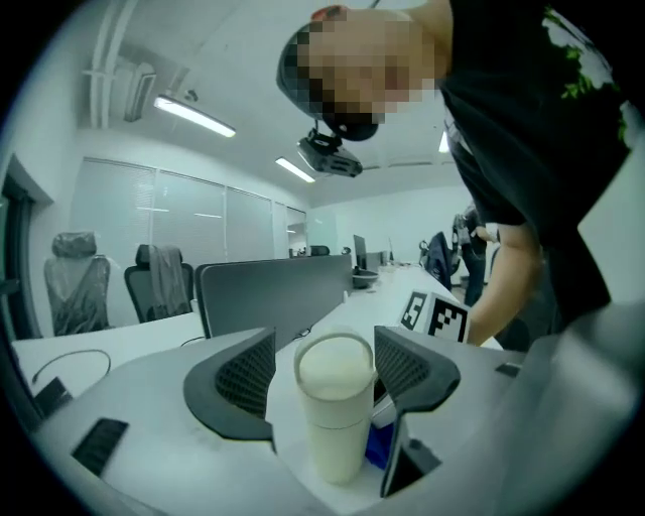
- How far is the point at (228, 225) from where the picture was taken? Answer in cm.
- The point at (228, 225) appears at a camera distance of 237.5 cm.
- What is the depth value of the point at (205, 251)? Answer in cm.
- The distance from the camera to the point at (205, 251) is 201.2 cm.
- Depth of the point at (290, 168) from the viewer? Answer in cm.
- In this image, the depth of the point at (290, 168) is roughly 281.4 cm.
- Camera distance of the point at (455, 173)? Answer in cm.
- In camera coordinates, the point at (455, 173) has a depth of 302.3 cm.
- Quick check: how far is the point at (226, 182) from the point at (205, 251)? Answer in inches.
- The point at (226, 182) and the point at (205, 251) are 50.6 in apart.
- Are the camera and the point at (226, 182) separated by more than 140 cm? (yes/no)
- Yes
